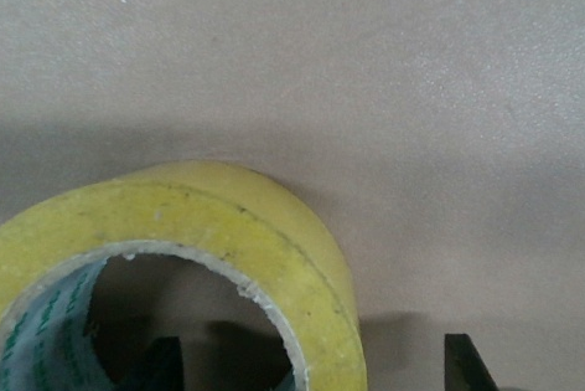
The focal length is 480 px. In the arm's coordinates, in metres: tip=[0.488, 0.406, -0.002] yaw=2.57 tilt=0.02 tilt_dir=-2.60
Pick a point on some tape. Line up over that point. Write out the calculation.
Tape: pixel (21, 361)
Going straight down, the gripper lands at: (313, 346)
Offset right in the picture ≈ -0.072 m
Offset up in the picture ≈ 0.016 m (measured parallel to the ground, though from here the point appears below the landing spot)
Picture right, in the arm's axes = (cos(yaw), sin(yaw)) = (cos(2.57), sin(2.57)) = (-0.841, 0.541)
Picture up, in the arm's axes = (-sin(yaw), cos(yaw)) = (-0.541, -0.841)
Move = offset right × picture right + offset up × picture up = -0.072 × (-0.841, 0.541) + 0.016 × (-0.541, -0.841) = (0.052, -0.052) m
New position = tip + move = (0.488, 0.406) + (0.052, -0.052) = (0.540, 0.354) m
Length of the move = √(0.052² + (-0.052)²) = 0.074 m
Lined up before the move (within 0.02 m)? 0.074 ≥ 0.02, so no
